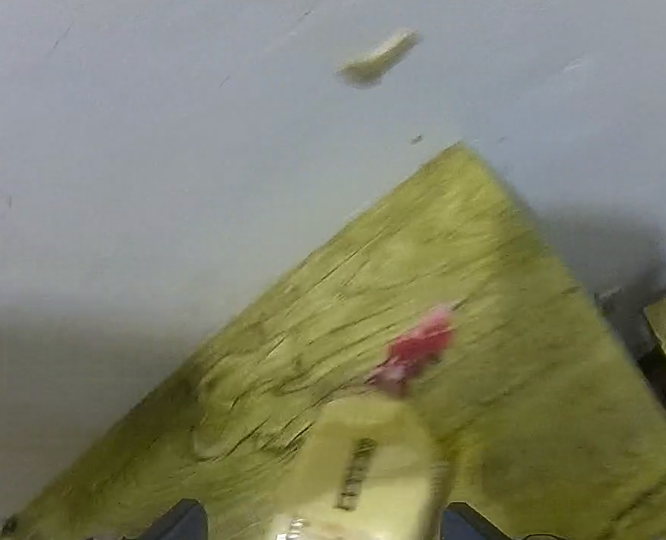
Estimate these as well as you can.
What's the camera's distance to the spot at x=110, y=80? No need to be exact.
I'd estimate 14 cm.
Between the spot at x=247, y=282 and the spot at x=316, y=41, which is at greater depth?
The spot at x=247, y=282 is more distant.
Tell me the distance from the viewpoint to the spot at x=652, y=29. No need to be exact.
Looks like 20 cm.
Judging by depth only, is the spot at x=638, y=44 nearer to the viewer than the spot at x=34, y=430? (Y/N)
Y.
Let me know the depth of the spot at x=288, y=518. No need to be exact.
13 cm from the camera.
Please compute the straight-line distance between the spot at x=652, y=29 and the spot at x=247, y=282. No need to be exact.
My estimate is 20 cm.
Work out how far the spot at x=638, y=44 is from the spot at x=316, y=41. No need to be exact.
Just about 14 cm.
